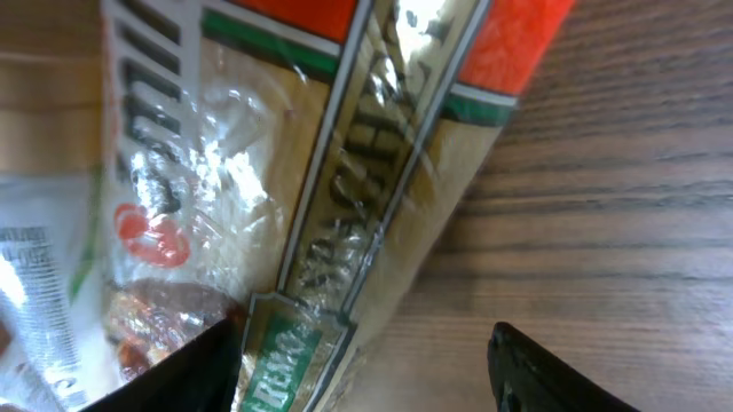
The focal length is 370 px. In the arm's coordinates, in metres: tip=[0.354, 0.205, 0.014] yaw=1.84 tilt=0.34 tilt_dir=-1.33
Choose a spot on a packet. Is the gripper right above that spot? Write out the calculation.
Packet: pixel (309, 113)
Where the gripper would land: (362, 340)
Error right in the picture ≈ -0.004 m
Error up in the picture ≈ 0.059 m
Picture right, in the arm's axes = (cos(yaw), sin(yaw)) = (cos(1.84), sin(1.84)) = (-0.266, 0.964)
Picture up, in the arm's axes = (-sin(yaw), cos(yaw)) = (-0.964, -0.266)
Move = error right * picture right + error up * picture up = -0.004 * (-0.266, 0.964) + 0.059 * (-0.964, -0.266) = (-0.056, -0.020) m
New position = tip + move = (0.354, 0.205) + (-0.056, -0.020) = (0.298, 0.185) m
Distance to move = sqrt((-0.056)^2 + (-0.020)^2) = 0.059 m
Lined up (within 0.02 m)? 0.059 >= 0.02, so no
